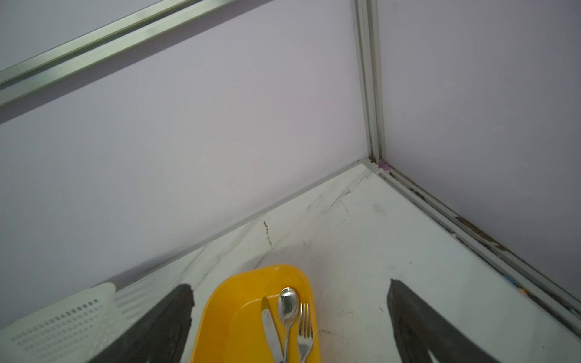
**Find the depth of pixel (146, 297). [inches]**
I'd estimate 16.7 inches.

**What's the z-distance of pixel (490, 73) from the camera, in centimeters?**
Depth: 24.1 centimeters.

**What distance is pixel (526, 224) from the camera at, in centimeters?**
Pixel (526, 224) sits about 26.9 centimeters away.

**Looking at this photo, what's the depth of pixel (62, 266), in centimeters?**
Pixel (62, 266) sits about 43.4 centimeters away.

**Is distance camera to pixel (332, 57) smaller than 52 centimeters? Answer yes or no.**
Yes

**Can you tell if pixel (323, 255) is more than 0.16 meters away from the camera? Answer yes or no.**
Yes

